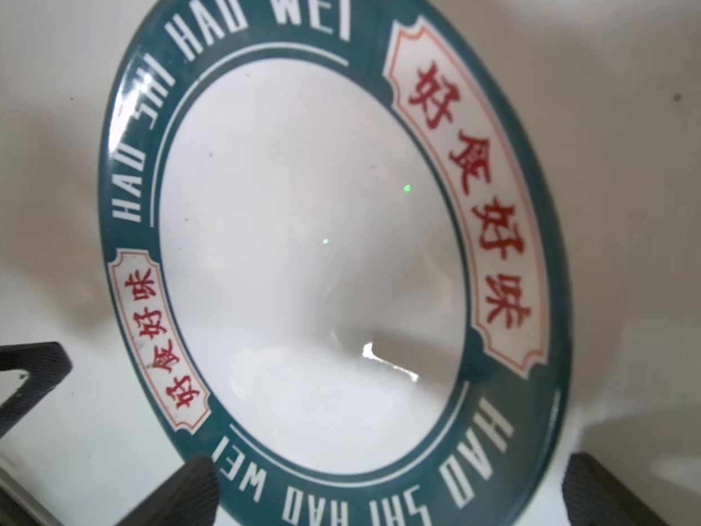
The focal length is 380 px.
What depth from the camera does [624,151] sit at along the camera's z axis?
0.247ft

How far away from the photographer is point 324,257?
122 millimetres

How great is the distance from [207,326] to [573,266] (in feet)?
0.453

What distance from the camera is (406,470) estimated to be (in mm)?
122

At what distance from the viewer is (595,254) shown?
0.083 m

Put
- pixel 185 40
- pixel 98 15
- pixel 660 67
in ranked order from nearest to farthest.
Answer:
pixel 660 67, pixel 185 40, pixel 98 15

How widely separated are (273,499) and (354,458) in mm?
50

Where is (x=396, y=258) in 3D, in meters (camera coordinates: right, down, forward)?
(0.014, -0.001, 0.109)

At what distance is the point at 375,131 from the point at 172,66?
8.4 centimetres

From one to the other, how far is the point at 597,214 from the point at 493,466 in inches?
2.78

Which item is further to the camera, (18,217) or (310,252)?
(18,217)

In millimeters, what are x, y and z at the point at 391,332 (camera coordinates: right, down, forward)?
(13, 20, 116)

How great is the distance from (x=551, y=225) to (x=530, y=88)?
3.0cm

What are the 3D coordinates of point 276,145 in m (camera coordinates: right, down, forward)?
(-0.023, -0.035, 0.123)

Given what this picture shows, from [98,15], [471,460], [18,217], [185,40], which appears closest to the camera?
[471,460]

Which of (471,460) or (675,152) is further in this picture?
(471,460)

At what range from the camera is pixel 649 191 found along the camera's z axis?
0.075 metres

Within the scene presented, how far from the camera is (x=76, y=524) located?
1.064 ft

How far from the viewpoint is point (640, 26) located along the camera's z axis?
0.229 feet

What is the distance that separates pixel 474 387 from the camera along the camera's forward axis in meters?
0.105

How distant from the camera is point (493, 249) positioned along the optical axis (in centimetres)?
9.5

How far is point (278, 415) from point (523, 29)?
141mm

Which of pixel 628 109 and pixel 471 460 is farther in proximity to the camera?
pixel 471 460
